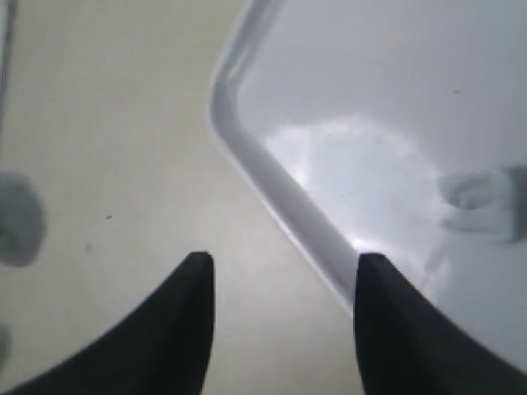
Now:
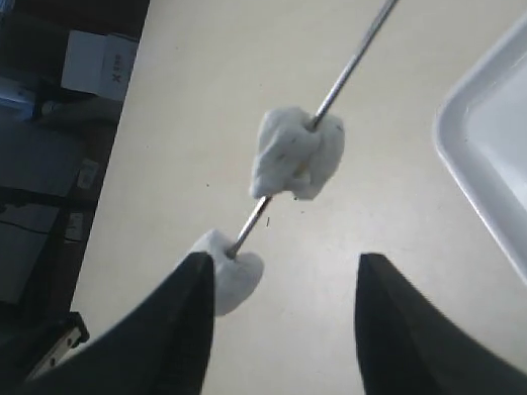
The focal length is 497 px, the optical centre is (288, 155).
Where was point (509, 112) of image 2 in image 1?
[270, 85]
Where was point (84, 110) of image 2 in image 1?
out of view
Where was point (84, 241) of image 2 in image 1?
out of view
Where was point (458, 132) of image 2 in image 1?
[232, 114]
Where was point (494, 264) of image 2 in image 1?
[282, 244]
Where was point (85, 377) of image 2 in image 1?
on the gripper
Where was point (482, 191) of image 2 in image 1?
[259, 171]
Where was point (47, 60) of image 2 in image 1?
out of view
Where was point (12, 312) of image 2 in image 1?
out of view
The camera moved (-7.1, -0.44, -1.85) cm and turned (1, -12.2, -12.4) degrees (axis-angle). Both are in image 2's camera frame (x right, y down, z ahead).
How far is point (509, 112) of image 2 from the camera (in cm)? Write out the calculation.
Match in image 1: (270, 85)
Lens distortion: small
Corrected for the turn = (270, 85) rotated by (-1, 12.2, 12.4) degrees = (391, 102)
Disparity in x = 391 - 509 = -118 px
Pixels from centre = 391 - 288 = 103 px
Depth = (focal length × move right - pixels from centre × move ahead) / disparity = (497 × (-7.1) - 103 × (-1.85)) / (-118) = (-3528.7 - (-190.55)) / (-118) = -3338.15 / (-118) = 28.3 cm
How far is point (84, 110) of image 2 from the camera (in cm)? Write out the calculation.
Match in image 1: out of view, so can't triangulate
Estimated depth ≈ 172.4 cm
